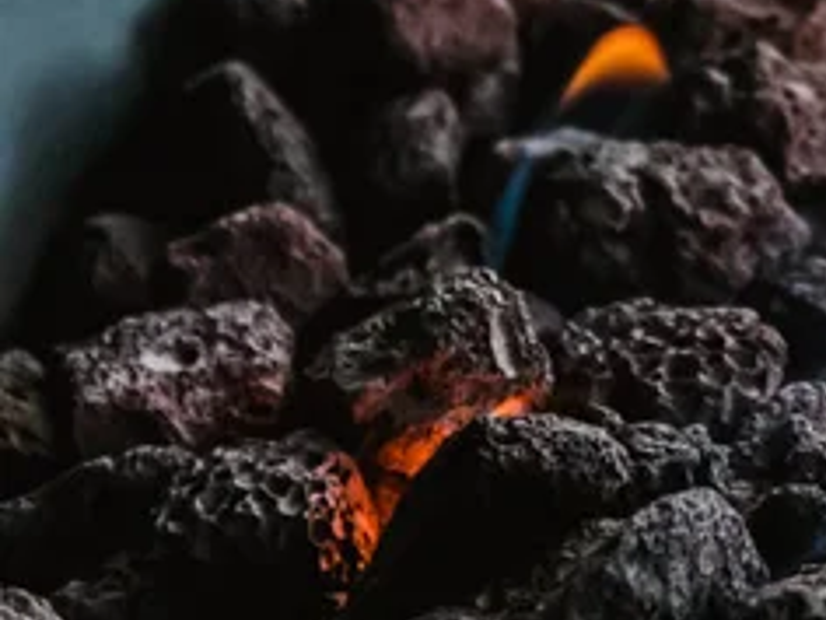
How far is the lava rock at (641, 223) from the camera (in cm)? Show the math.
Opposite edges: (512, 244), (812, 238)
Actual size ≈ 5.4 cm
Size in the image = √((812 − 512)² + (244 − 238)²) = 300 px
Focal length ≈ 5030 px
Depth = focal length × actual size ÷ size in the image = 5030 × 5.4 ÷ 300 = 90.5 cm
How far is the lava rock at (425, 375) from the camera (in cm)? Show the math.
Opposite edges: (299, 410), (534, 314)
Actual size ≈ 4.3 cm
Size in the image = √((534 − 299)² + (410 − 314)²) = 254 px
Depth = focal length × actual size ÷ size in the image = 5030 × 4.3 ÷ 254 = 85.2 cm
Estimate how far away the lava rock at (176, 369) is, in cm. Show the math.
Opposite edges: (63, 385), (294, 355)
Actual size ≈ 4.0 cm
Size in the image = √((294 − 63)² + (385 − 355)²) = 233 px
Depth = focal length × actual size ÷ size in the image = 5030 × 4.0 ÷ 233 = 86.4 cm
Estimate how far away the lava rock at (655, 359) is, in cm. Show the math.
Opposite edges: (551, 350), (787, 370)
Actual size ≈ 4.0 cm
Size in the image = √((787 − 551)² + (370 − 350)²) = 237 px
Depth = focal length × actual size ÷ size in the image = 5030 × 4.0 ÷ 237 = 84.9 cm
